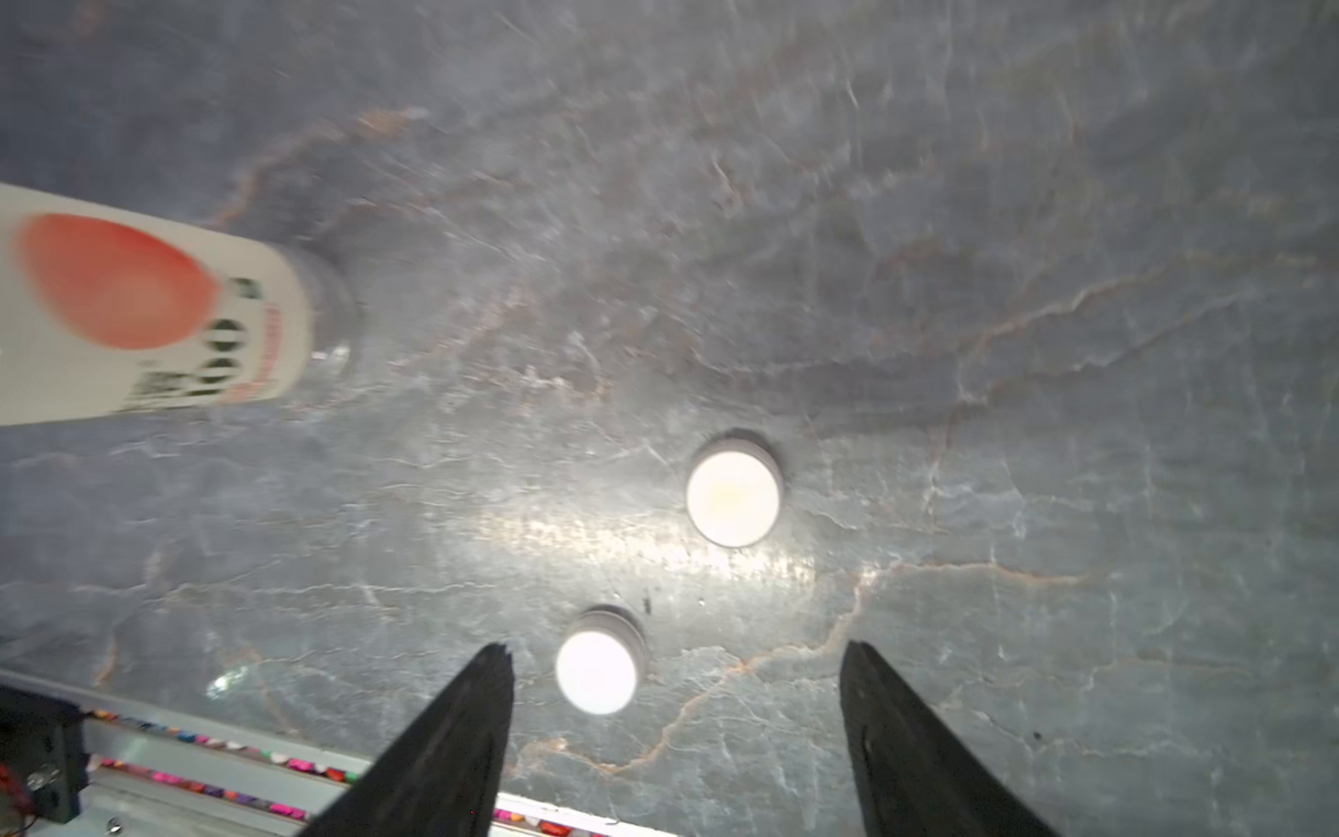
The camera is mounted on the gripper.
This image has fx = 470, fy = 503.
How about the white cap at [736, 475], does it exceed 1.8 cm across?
Yes
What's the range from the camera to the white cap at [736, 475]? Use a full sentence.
From the lens, the white cap at [736, 475] is about 18.5 cm away.
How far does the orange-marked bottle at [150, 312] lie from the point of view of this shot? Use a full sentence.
The orange-marked bottle at [150, 312] lies at roughly 14.2 cm from the camera.
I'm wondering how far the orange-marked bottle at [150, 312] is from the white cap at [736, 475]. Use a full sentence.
The segment joining the white cap at [736, 475] and the orange-marked bottle at [150, 312] has a length of 19.5 cm.
